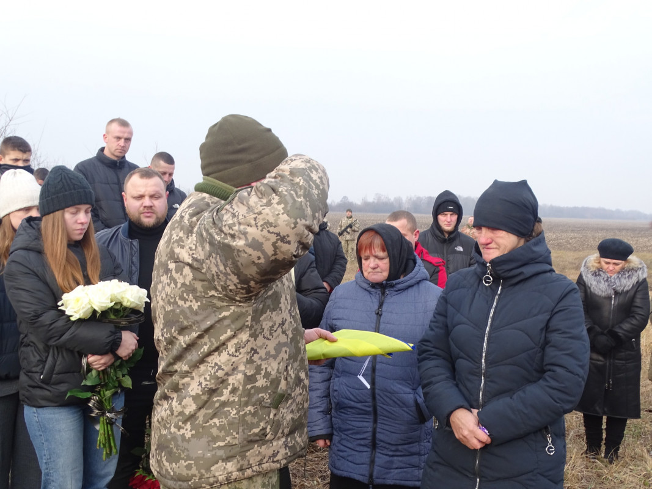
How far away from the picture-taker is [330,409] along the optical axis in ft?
10.4

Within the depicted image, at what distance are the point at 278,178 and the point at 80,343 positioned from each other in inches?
66.2

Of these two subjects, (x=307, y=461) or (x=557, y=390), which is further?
(x=307, y=461)

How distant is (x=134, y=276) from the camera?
350 centimetres

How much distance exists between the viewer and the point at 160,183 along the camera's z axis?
373cm

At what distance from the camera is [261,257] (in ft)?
5.43

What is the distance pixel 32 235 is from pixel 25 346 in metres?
0.61

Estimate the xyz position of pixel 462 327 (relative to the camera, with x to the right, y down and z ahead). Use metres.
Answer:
(0.65, 0.40, 2.56)

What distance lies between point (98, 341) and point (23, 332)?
50 centimetres

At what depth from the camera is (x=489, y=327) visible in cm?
247

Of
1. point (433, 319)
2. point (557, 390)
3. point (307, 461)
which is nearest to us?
point (557, 390)

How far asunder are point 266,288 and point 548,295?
131 cm

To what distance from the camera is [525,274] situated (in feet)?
8.04

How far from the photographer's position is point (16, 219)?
346cm

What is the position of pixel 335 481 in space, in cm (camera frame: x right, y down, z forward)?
(6, 137, 310)

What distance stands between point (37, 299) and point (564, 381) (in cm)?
259

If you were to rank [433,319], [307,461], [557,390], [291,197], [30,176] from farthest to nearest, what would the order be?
[307,461], [30,176], [433,319], [557,390], [291,197]

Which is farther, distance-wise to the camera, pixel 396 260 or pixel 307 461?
pixel 307 461

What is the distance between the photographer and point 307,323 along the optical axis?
12.7ft

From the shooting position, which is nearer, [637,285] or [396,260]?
[396,260]

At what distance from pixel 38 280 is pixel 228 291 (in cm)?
160

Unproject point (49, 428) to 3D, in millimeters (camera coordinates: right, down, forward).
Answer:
(-1453, 966, 2822)

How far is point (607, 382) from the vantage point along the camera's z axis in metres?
4.93
